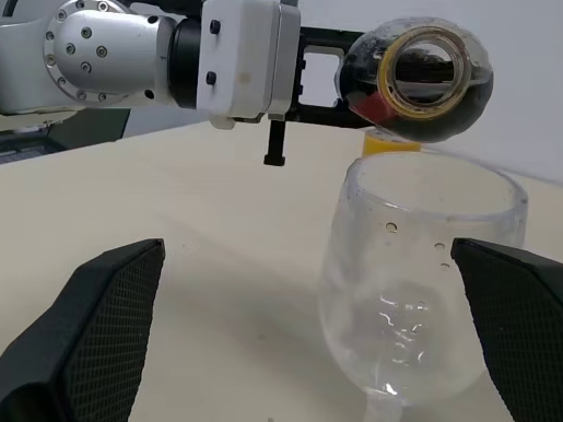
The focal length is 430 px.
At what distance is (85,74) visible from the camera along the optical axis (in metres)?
0.233

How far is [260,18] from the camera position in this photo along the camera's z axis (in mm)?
178

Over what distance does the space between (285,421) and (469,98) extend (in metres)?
0.219

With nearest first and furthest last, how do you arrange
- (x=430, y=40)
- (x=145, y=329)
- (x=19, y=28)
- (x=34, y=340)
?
1. (x=34, y=340)
2. (x=145, y=329)
3. (x=430, y=40)
4. (x=19, y=28)

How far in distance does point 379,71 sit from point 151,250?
0.128m

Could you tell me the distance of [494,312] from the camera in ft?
0.290

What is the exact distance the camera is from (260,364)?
317 millimetres

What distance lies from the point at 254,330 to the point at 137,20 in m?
0.239

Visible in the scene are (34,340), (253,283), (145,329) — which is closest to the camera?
(34,340)

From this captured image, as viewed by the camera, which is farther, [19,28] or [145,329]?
[19,28]

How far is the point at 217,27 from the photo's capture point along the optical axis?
0.617 feet

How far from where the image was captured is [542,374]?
0.237ft

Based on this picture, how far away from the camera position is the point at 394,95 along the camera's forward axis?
17.7 cm

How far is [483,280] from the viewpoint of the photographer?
0.094 metres

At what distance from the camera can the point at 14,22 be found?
0.237 meters

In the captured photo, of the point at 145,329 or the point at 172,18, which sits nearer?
the point at 145,329

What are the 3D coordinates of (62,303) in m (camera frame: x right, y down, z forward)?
(-0.035, 0.015, 0.068)

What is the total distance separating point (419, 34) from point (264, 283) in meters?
0.283

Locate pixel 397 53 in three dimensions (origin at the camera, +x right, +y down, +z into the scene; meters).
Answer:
(0.046, -0.063, 0.173)

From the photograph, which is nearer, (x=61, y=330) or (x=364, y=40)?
(x=61, y=330)

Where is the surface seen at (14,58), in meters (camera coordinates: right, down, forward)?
(-0.149, -0.085, 0.232)

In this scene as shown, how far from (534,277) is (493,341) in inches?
0.75
